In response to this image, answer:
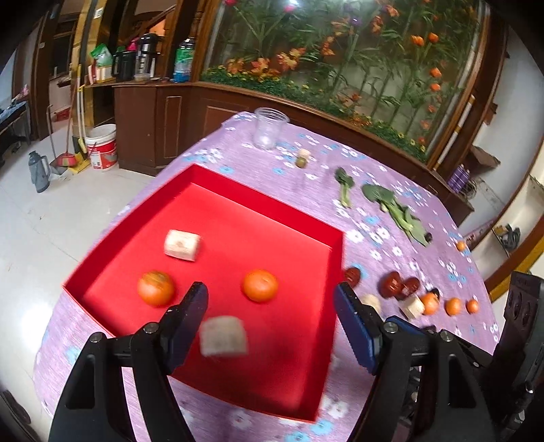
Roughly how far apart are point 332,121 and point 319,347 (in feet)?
4.27

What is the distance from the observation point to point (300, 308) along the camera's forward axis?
8.38 inches

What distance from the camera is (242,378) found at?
0.479ft

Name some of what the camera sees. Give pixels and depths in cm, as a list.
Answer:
- oranges (260, 285): 19.1 cm
- pale cut chunks (182, 245): 19.0 cm
- red tray (326, 234): 28.3 cm
- cup (270, 127): 42.3 cm
- woven purple cloth (371, 233): 35.2 cm

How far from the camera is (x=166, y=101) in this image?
1.06 m

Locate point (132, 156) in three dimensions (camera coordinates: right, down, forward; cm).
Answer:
(-108.7, -57.2, 130.6)

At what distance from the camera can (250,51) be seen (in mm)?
960

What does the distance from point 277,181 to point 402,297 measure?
11.45 inches

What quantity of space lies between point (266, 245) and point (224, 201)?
90mm

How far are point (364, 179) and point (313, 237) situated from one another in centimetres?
33.5

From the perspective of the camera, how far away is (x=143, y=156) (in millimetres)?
1302

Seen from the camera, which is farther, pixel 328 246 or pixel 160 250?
pixel 328 246

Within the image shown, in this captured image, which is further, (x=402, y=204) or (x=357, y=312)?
(x=402, y=204)

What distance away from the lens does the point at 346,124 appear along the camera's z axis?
1148 millimetres

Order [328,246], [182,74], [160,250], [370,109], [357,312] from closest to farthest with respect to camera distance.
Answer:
[357,312]
[160,250]
[328,246]
[182,74]
[370,109]

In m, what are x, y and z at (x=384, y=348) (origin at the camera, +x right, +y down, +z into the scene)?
(0.044, 0.047, 0.063)

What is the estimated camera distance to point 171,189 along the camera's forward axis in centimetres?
24.5

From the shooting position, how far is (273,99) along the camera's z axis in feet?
3.61
